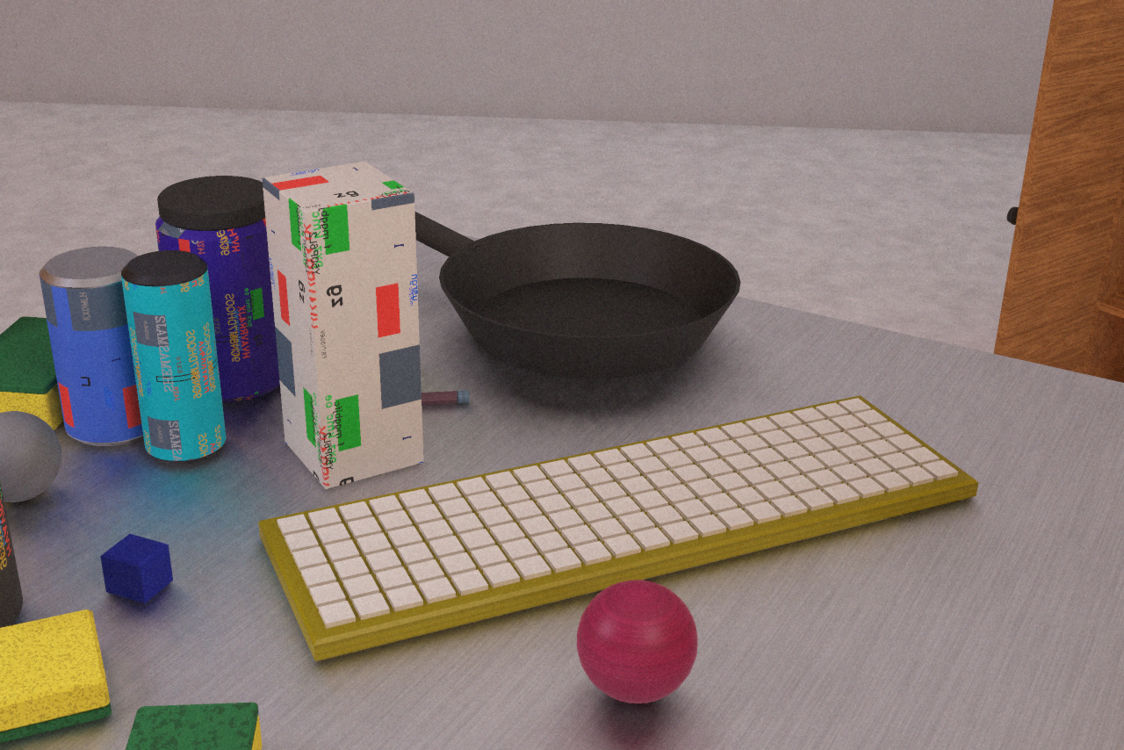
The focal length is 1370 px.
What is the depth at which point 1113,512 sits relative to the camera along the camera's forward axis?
87.2 centimetres

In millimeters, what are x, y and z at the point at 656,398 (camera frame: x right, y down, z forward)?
(69, 17, 1004)

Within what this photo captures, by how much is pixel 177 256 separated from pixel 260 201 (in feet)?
0.281

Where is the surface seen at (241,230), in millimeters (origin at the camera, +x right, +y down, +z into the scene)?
(-218, -99, 936)

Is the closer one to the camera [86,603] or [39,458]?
[86,603]

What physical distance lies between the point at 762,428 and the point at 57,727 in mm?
481

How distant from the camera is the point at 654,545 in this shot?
0.801 m

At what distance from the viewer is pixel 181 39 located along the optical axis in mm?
3900

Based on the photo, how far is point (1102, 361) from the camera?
7.712ft

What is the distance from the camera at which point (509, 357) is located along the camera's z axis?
1041mm

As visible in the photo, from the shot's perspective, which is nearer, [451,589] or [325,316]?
[451,589]

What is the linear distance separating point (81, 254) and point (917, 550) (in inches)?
22.52

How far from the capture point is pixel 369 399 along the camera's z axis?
87.2 centimetres

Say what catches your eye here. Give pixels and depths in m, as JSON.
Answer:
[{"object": "block", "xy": [137, 568], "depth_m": 0.758}, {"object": "keyboard", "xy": [595, 521], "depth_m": 0.825}]

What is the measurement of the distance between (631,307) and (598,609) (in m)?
0.491

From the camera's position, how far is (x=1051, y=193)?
6.764ft

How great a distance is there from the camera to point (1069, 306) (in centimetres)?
222.0

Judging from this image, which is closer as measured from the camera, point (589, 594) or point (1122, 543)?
point (589, 594)
